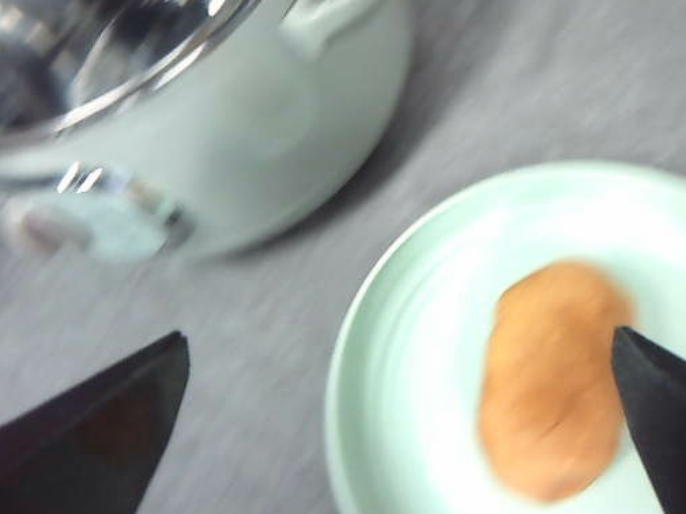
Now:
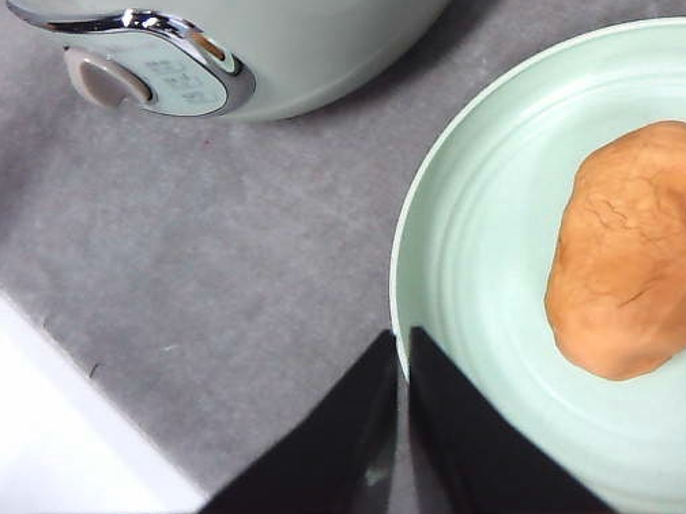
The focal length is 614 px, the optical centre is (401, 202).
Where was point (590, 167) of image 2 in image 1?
[507, 301]
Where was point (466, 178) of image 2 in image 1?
[397, 309]
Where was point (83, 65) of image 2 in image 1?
[25, 218]
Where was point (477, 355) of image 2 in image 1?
[414, 487]
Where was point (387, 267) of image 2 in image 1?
[324, 399]
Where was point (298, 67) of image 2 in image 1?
[237, 211]
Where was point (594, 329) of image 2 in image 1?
[518, 461]
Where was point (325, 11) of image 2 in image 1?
[262, 162]
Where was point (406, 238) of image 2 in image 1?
[342, 372]
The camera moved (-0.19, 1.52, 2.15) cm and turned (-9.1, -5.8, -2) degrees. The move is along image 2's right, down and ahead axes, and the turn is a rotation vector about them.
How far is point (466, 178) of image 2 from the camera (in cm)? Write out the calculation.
Match in image 1: (397, 309)
Lens distortion: small
Corrected for the turn = (397, 309) rotated by (9.1, 5.8, 2) degrees = (457, 211)
Parallax in y = 211 - 178 = 33 px
Pixels from centre = 211 - 202 = 9 px
Depth = (focal length * move down - pixels from centre * move ahead) / parallax = (614 * 1.52 - 9 * 2.15) / 33 = (933.28 - 19.35) / 33 = 913.93 / 33 = 27.7 cm
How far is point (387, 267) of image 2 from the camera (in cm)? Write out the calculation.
Match in image 1: (324, 399)
Lens distortion: small
Corrected for the turn = (324, 399) rotated by (9.1, 5.8, 2) degrees = (383, 293)
Parallax in y = 293 - 267 = 26 px
Pixels from centre = 293 - 202 = 91 px
Depth = (focal length * move down - pixels from centre * move ahead) / parallax = (614 * 1.52 - 91 * 2.15) / 26 = (933.28 - 195.65) / 26 = 737.63 / 26 = 28.4 cm
